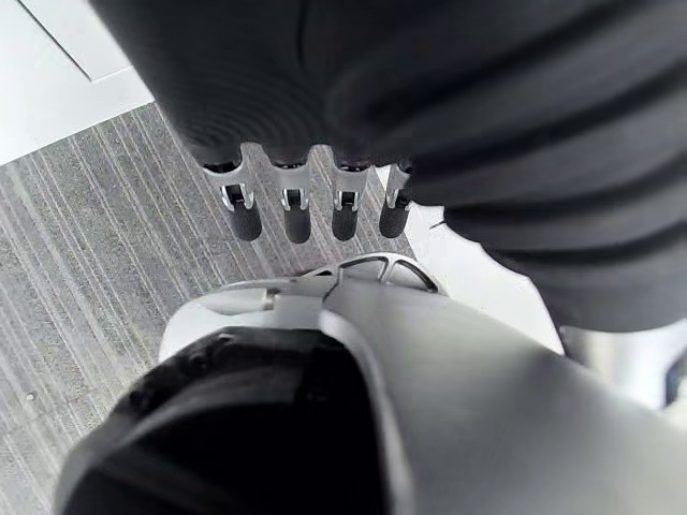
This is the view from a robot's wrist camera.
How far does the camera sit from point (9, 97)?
~435 millimeters.
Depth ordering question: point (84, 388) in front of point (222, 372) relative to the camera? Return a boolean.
False
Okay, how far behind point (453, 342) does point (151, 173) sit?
~446 millimeters.
